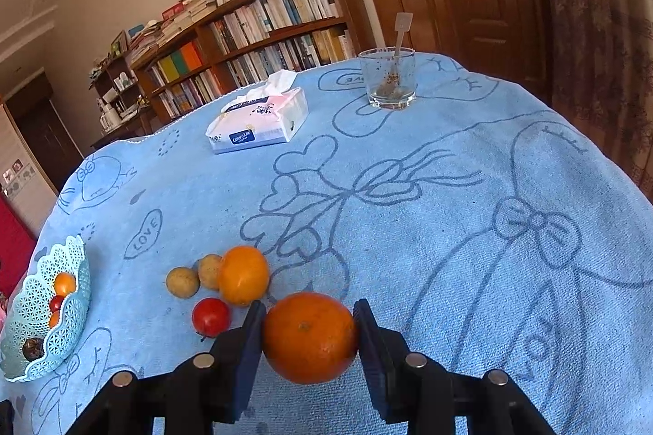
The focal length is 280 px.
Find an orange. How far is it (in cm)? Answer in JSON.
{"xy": [309, 336], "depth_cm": 9.7}
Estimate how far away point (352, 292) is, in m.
0.175
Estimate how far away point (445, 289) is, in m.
0.155
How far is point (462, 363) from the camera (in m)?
0.123
